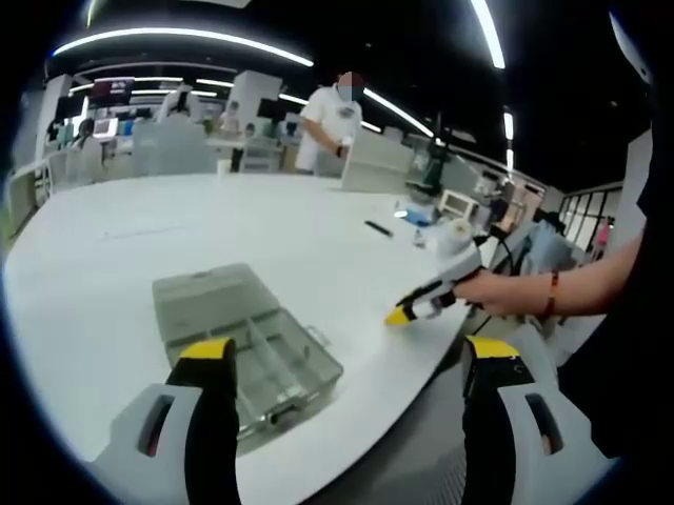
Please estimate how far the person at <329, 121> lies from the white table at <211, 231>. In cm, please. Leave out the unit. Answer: 136.7
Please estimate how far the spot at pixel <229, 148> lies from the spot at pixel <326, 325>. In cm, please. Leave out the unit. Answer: 303.2
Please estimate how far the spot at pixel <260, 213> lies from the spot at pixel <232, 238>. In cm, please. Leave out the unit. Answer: 19.5
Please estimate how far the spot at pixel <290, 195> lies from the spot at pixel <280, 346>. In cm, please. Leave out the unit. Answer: 76.9
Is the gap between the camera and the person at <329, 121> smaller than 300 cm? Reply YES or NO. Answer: YES
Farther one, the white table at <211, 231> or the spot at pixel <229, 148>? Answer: spot at pixel <229, 148>
